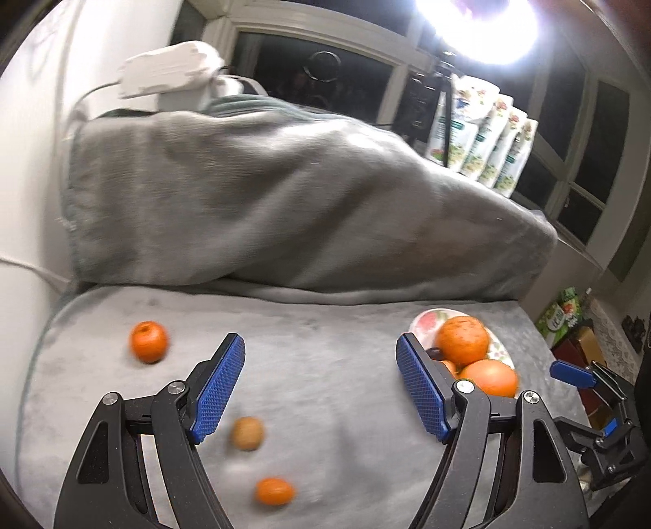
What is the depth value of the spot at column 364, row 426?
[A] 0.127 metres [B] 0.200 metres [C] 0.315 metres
B
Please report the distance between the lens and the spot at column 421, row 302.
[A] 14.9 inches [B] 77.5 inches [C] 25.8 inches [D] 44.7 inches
A
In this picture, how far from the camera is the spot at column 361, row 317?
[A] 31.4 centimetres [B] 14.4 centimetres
A
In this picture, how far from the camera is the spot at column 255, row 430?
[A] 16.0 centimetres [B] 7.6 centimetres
A
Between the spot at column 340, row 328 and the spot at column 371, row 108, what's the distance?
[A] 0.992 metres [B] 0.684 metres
A
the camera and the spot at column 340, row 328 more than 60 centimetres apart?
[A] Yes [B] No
B
